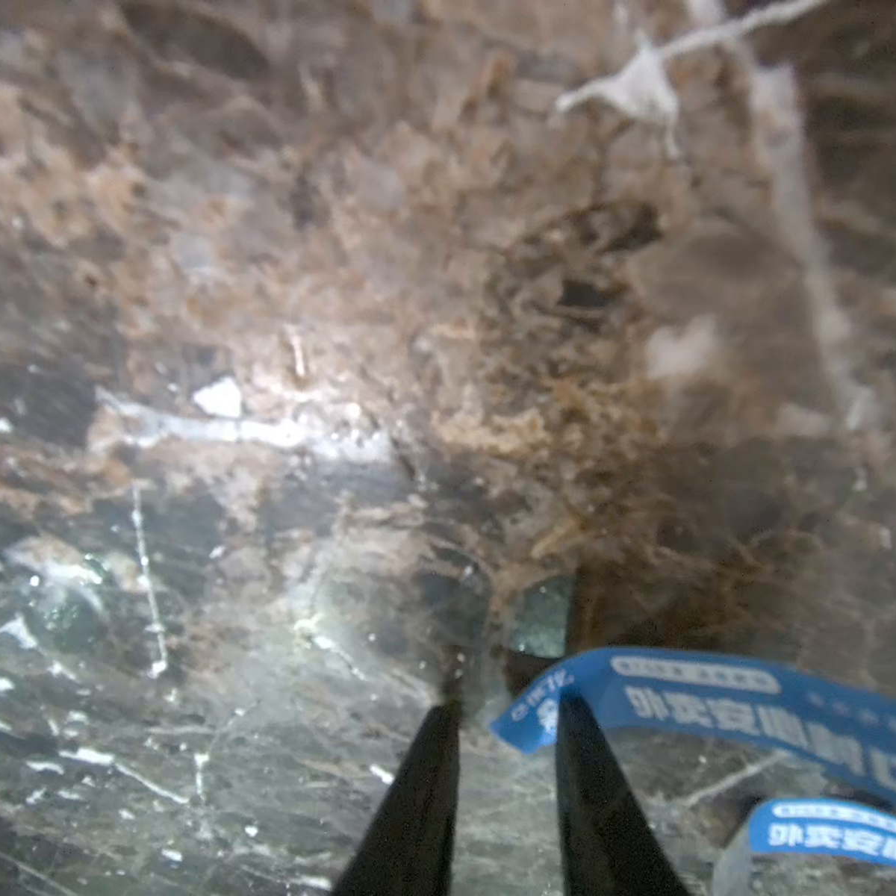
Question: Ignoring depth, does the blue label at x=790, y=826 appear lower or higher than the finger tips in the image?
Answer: Lower.

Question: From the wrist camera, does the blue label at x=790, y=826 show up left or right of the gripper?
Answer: Right.

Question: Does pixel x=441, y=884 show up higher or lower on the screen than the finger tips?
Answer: Lower.

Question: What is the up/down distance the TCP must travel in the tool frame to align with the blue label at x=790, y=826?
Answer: 2.6 centimeters down.

